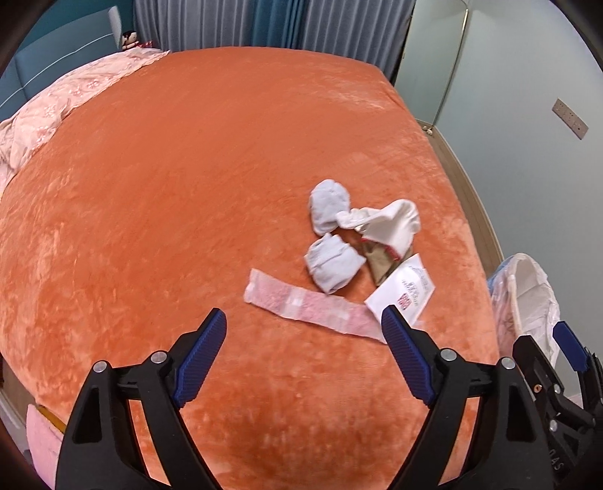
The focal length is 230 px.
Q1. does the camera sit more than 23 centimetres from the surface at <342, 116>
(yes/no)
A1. Yes

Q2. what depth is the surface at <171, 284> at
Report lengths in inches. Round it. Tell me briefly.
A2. The estimated depth of the surface at <171, 284> from the camera is 10 inches.

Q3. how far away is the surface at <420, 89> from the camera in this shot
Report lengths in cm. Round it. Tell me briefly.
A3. The surface at <420, 89> is at a depth of 149 centimetres.

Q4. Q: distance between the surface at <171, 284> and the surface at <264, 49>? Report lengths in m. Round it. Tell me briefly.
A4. The distance from the surface at <171, 284> to the surface at <264, 49> is 1.43 metres.

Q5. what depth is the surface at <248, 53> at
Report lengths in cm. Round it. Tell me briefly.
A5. The range from the camera to the surface at <248, 53> is 91 centimetres.

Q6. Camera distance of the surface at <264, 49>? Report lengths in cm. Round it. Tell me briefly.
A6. From the lens, the surface at <264, 49> is about 100 centimetres away.

